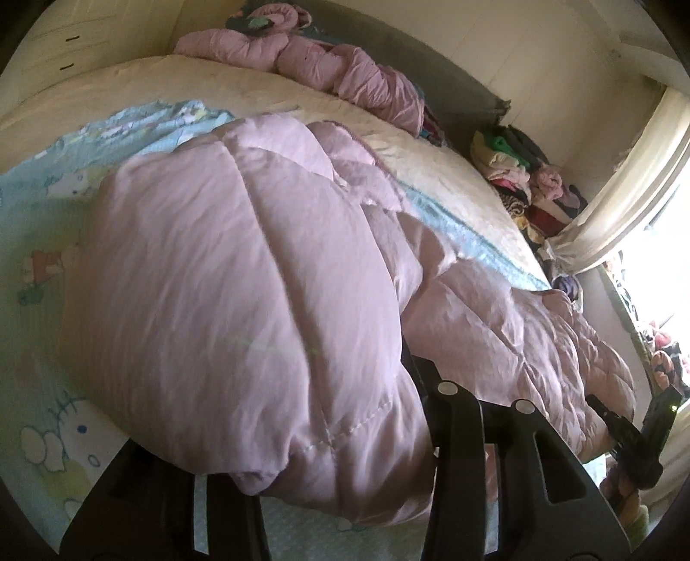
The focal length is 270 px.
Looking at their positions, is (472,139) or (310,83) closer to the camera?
(310,83)

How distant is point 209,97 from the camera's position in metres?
0.514

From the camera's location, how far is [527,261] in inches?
30.52

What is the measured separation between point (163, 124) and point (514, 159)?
1838mm

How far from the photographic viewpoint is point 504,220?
944 millimetres

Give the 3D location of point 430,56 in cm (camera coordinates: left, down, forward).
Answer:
(-63.0, -159.9, 137.9)

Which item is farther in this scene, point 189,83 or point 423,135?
point 423,135

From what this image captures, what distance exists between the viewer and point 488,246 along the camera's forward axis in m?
0.628

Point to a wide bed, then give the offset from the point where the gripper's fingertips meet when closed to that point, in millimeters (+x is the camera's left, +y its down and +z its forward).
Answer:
[302,99], offset (149, -657, 660)

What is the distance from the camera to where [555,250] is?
1471mm

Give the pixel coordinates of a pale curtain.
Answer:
(625, 203)

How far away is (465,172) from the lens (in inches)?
48.54

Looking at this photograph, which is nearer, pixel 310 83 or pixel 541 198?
pixel 310 83

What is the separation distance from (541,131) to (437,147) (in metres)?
1.520

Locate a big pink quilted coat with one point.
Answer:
(242, 276)

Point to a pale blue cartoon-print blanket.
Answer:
[52, 207]

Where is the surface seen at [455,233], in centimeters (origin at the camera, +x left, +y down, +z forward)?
(-24.7, -9.2, 55.4)

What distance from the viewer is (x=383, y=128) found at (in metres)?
0.976

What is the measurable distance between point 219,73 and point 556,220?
7.210 ft

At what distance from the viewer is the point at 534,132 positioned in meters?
1.738

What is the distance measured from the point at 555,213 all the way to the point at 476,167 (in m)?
0.691
